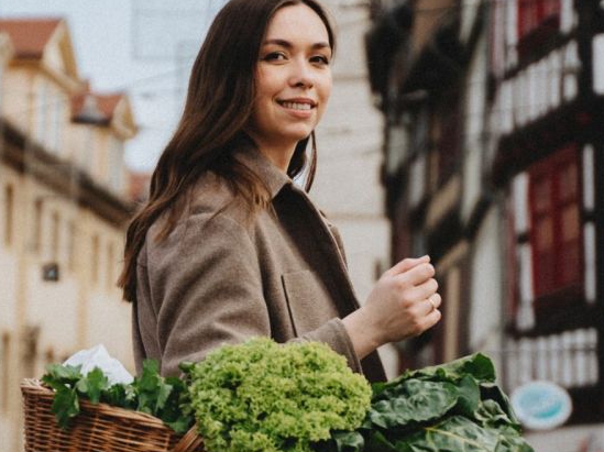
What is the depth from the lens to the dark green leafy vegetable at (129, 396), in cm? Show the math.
Opposite edges: (41, 382), (184, 391)
Actual span parallel to the image plane ~ 20.7 cm
Span in pixels = sqrt((184 - 41)**2 + (391 - 382)**2) = 143 px
Focal length ~ 2230 px
Distance from the camera = focal length * actual span / span in pixels = 2230 * 20.7 / 143 = 322.8 cm
